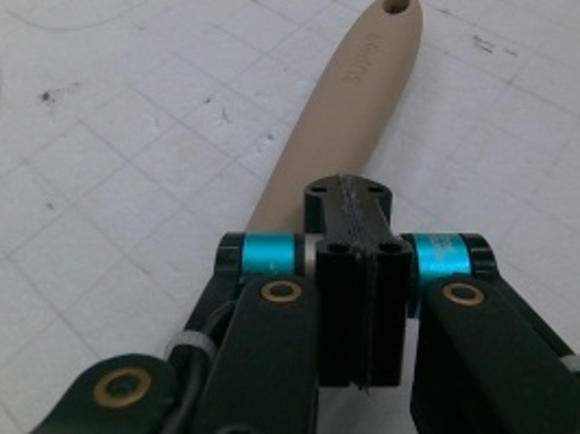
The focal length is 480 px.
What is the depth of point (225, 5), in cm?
17.7
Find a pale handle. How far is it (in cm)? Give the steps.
Location: (349, 107)
Edge pixels: (308, 100), (377, 137)
Size in pixels = √((377 − 308)² + (137 − 100)²) = 78 px
Actual size ≈ 2.1 cm
Depth = focal length × actual size / size in pixels = 480 × 2.1 / 78 = 12.9 cm
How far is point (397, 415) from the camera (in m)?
0.098
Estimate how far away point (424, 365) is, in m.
0.071
